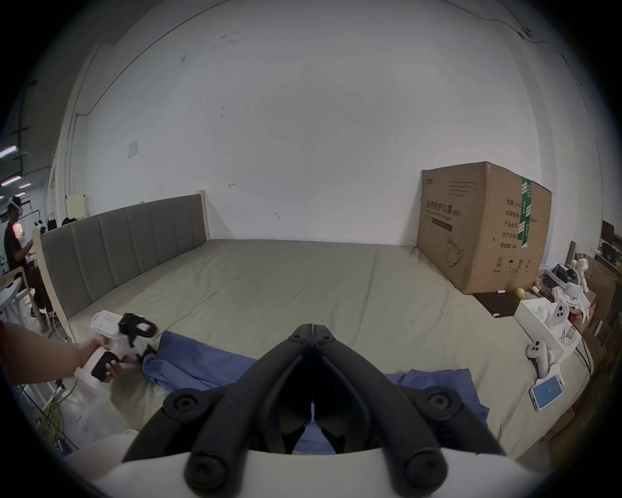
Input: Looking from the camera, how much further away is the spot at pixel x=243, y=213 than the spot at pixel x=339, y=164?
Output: Roughly 19.4cm farther from the camera.
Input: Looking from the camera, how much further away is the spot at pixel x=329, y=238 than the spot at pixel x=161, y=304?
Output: Roughly 70.7cm farther from the camera.
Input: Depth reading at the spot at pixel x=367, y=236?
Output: Approximately 114.6cm.
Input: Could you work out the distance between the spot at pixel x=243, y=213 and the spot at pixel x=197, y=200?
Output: Close to 36.9cm.
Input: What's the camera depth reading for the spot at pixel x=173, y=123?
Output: About 104.4cm from the camera.
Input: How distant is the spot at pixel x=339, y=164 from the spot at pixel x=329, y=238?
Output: It comes to 47.1cm.
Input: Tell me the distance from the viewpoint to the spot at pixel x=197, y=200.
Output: I'd estimate 114.2cm.
